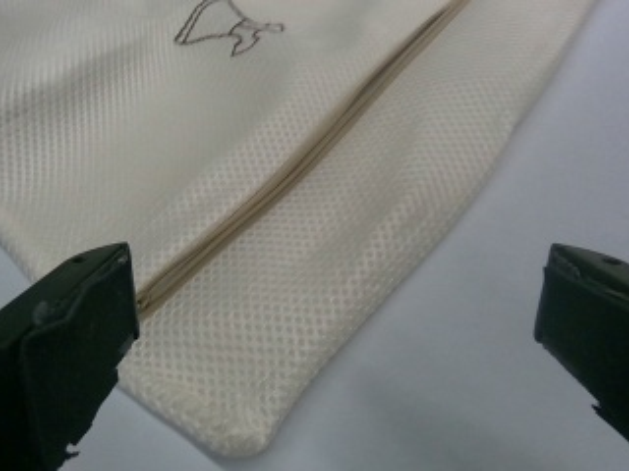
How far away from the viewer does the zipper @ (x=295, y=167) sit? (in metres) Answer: 0.201 m
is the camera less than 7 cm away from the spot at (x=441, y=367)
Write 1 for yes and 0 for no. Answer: 0
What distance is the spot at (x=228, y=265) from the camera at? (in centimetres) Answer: 17.5 cm
